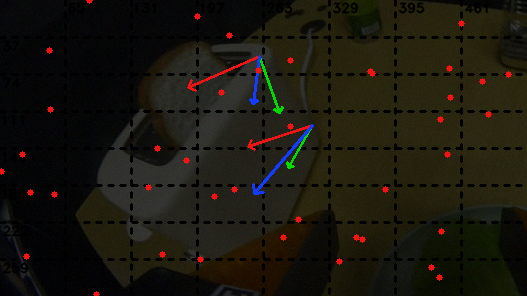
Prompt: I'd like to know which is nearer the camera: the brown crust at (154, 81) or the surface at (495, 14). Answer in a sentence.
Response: The brown crust at (154, 81) is nearer the lens.

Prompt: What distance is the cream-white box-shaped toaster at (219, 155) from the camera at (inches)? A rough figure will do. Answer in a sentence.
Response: It's 11 inches away.

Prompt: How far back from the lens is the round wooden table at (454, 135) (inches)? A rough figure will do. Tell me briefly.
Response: Around 14 inches.

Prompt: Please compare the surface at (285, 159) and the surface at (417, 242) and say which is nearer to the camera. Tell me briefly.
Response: Looks like the surface at (417, 242).

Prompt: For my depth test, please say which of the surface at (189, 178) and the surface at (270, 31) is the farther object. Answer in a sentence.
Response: The surface at (270, 31), it's more distant.

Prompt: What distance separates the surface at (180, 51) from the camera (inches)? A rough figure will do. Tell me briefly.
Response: Around 11 inches.

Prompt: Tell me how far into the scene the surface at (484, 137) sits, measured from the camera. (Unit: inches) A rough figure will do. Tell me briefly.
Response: 13 inches, roughly.

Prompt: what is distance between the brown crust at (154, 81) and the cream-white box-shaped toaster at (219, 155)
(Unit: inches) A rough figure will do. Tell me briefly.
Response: Around 3 inches.

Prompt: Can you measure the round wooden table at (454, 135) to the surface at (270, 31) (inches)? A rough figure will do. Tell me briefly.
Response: Close to 21 inches.

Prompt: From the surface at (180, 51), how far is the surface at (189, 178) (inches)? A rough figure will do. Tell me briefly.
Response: Approximately 5 inches.

